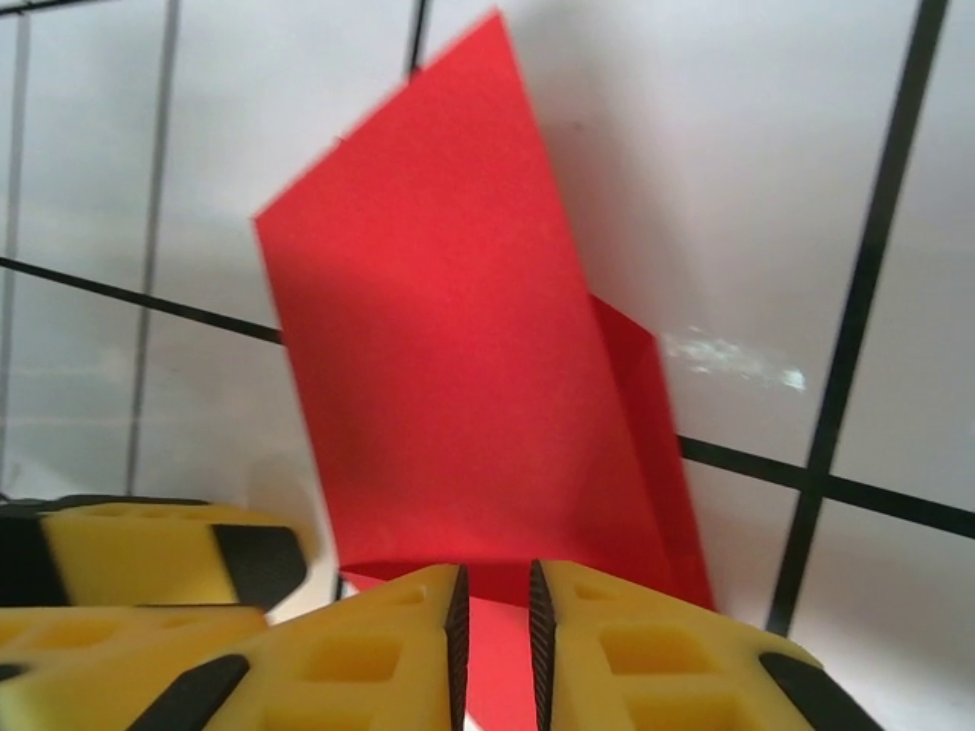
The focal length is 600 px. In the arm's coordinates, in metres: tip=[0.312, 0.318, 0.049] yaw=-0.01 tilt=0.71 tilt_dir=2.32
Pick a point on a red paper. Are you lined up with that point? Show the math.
Red paper: at (473, 414)
Spot straight below the gripper: (565, 556)
Gap right in the picture ~ -0.019 m
Gap up in the picture ~ 0.027 m
Picture right, in the arm's axes = (cos(yaw), sin(yaw)) = (cos(-0.01), sin(-0.01)) = (1.000, -0.010)
Picture up, in the arm's axes = (-sin(yaw), cos(yaw)) = (0.010, 1.000)
Move = gap right * picture right + gap up * picture up = -0.019 * (1.000, -0.010) + 0.027 * (0.010, 1.000) = (-0.019, 0.027) m
New position = tip + move = (0.312, 0.318) + (-0.019, 0.027) = (0.293, 0.345) m
Length of the move = sqrt((-0.019)**2 + 0.027**2) = 0.033 m
Lined up (within 0.02 m)? 0.033 >= 0.02, so no
